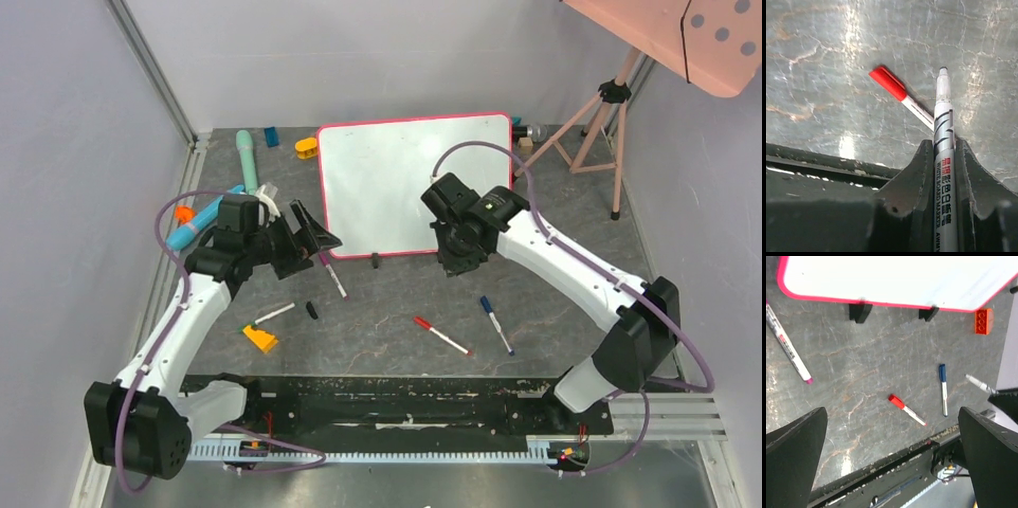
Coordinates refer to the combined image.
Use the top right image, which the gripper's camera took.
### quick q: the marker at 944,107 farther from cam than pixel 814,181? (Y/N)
N

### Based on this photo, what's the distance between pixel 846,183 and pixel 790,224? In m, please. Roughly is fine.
Roughly 0.36 metres in a straight line.

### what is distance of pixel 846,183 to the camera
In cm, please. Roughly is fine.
I'd say 39 centimetres.

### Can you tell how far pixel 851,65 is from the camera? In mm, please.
It's 302 millimetres away.

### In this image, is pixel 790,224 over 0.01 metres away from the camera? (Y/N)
Y

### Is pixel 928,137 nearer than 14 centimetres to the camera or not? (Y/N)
N

